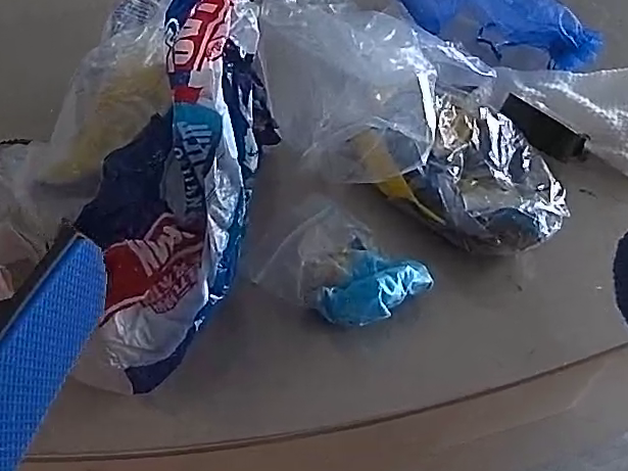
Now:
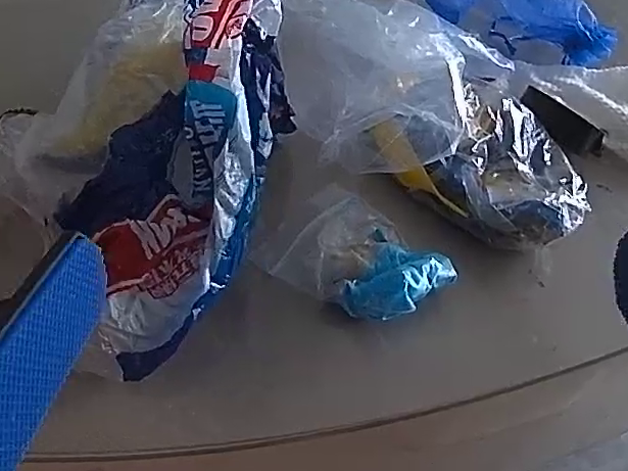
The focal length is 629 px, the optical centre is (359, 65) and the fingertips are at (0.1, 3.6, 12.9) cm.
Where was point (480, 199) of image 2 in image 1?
[456, 207]
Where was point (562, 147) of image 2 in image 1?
[541, 153]
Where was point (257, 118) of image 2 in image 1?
[242, 134]
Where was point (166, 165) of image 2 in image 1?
[159, 185]
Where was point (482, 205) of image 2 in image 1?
[458, 213]
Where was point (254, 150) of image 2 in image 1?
[241, 165]
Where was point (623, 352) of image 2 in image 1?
[614, 352]
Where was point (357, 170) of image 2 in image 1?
[338, 180]
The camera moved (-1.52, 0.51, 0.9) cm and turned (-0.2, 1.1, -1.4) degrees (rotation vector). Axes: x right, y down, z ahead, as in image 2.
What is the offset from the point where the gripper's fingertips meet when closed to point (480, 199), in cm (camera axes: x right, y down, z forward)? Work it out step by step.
In image 1: (456, 207)
Lens distortion: small
Without the rotation = (456, 207) rotated by (0.2, -1.1, 1.4) degrees = (440, 206)
Shift in x = 440 − 480 = -40 px
Pixels from centre = 440 − 359 = 81 px
Depth = (focal length × move right − pixels from centre × move ahead) / shift = (629 × (-1.52) − 81 × 0.9) / (-40) = (-956.08 − 72.9) / (-40) = -1028.98 / (-40) = 25.7 cm
Right of the camera ≈ 5.1 cm
Down from the camera ≈ 5.7 cm
From the fingertips = (right, down, depth) − fingertips = (5.1, 5.7, 25.7) − (0.1, 3.6, 12.9) = (5.0, 2.1, 12.8) cm
Is that point where the fingertips would close? no
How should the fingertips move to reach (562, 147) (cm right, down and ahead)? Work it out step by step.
In image 1: (541, 153)
Lens distortion: small
Without the rotation = (541, 153) rotated by (0.2, -1.1, 1.4) degrees = (526, 155)
Shift in x = 526 − 562 = -36 px
Pixels from centre = 526 − 359 = 167 px
Depth = (focal length × move right − pixels from centre × move ahead) / shift = (629 × (-1.52) − 167 × 0.9) / (-36) = (-956.08 − 150.3) / (-36) = -1106.38 / (-36) = 30.7 cm
Right of the camera ≈ 10.4 cm
Down from the camera ≈ 4.2 cm
From the fingertips = (right, down, depth) − fingertips = (10.4, 4.2, 30.7) − (0.1, 3.6, 12.9) = (10.3, 0.6, 17.8) cm
Is that point where the fingertips would close? no
